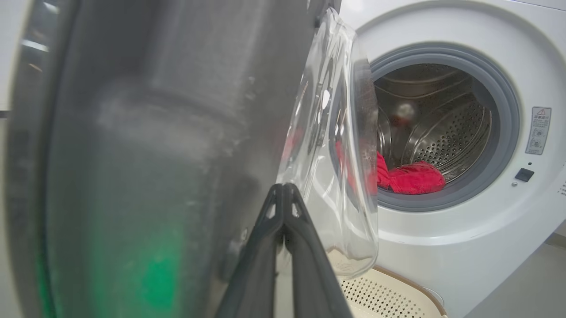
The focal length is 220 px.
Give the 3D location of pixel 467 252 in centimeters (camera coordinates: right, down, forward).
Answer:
(37.6, 20.4, 42.9)

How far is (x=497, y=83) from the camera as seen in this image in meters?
0.329

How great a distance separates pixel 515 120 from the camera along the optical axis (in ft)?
1.102

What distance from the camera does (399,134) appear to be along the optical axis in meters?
0.697

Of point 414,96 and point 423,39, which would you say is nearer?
point 423,39

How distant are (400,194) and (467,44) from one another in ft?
1.017

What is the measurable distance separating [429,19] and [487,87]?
0.477 ft

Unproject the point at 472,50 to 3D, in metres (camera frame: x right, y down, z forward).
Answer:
(0.297, -0.162, 0.327)

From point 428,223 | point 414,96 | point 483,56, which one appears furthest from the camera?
point 414,96

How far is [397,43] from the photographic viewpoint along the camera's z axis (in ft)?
1.209

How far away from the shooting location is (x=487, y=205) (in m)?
0.399

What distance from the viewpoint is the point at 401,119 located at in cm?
67.4

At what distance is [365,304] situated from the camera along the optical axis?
21.93 inches

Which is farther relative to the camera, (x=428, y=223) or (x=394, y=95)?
(x=394, y=95)

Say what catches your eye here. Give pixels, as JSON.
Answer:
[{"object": "warning sticker", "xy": [541, 130]}]

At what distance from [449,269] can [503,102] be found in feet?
1.174

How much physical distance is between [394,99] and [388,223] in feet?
1.236

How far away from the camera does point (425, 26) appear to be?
0.337m
